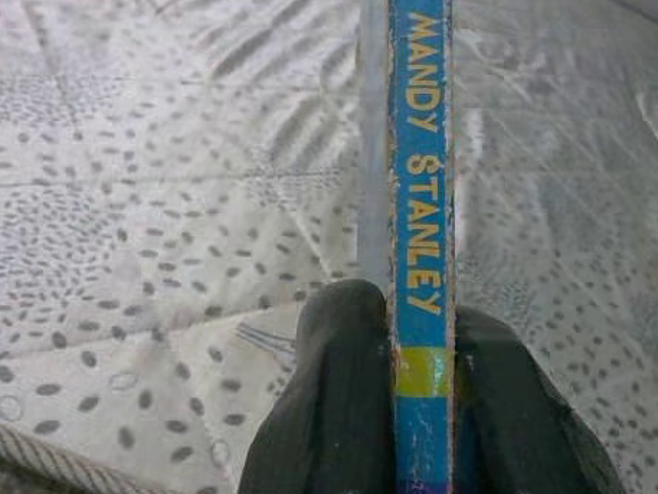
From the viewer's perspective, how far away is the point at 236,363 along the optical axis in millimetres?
269

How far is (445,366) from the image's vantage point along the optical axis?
6.7 centimetres

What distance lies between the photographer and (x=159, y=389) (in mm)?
249

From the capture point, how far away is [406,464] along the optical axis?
0.064 metres

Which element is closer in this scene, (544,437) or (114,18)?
(544,437)

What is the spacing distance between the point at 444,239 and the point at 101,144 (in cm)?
31.5

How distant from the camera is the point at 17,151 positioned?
12.62 inches

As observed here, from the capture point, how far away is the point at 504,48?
2.439 feet

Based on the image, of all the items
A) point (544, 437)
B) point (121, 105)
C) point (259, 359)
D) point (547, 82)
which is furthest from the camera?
point (547, 82)

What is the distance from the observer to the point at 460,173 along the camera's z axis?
18.40 inches

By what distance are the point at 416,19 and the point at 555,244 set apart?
0.401 metres

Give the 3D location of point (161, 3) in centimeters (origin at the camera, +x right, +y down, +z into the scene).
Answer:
(-13.3, -19.6, 49.5)

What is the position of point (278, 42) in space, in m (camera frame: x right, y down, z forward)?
(-0.042, -0.175, 0.518)

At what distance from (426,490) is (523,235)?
398 millimetres

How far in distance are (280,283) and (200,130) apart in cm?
13.2

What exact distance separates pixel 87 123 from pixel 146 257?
109mm

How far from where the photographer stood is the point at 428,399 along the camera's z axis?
0.215 feet

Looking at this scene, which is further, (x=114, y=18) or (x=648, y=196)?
(x=648, y=196)

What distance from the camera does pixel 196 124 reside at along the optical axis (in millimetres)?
390

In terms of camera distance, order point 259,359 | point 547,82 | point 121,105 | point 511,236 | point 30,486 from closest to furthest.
point 30,486 < point 259,359 < point 121,105 < point 511,236 < point 547,82

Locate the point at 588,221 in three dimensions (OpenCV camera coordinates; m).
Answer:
(0.224, -0.023, 0.492)

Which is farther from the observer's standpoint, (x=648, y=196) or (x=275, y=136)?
(x=648, y=196)

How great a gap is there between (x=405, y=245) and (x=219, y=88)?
0.388 m
